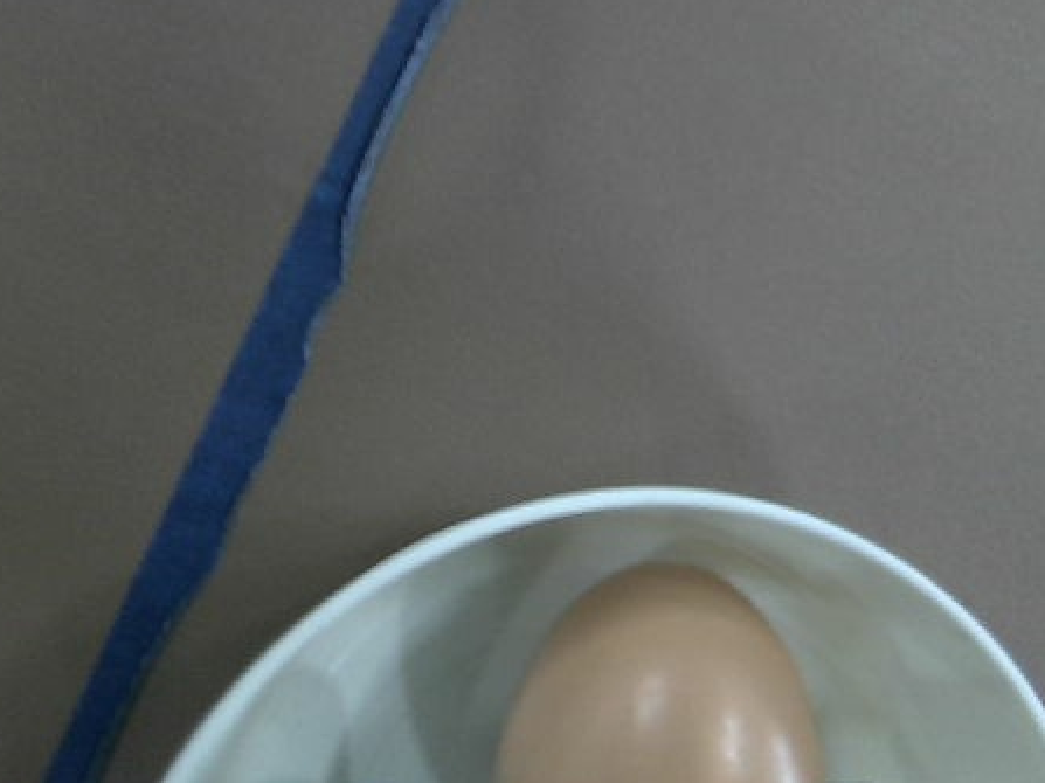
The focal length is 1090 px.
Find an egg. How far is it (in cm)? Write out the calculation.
Pixel: (660, 704)
Edge pixels: (524, 687), (803, 687)
Size in the image = 803 - 524 = 279 px
True size ≈ 4.1 cm
Distance = focal length * true size / size in the image = 1090 * 4.1 / 279 = 16.0 cm
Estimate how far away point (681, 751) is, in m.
0.145
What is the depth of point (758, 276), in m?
0.179
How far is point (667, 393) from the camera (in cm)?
17.5
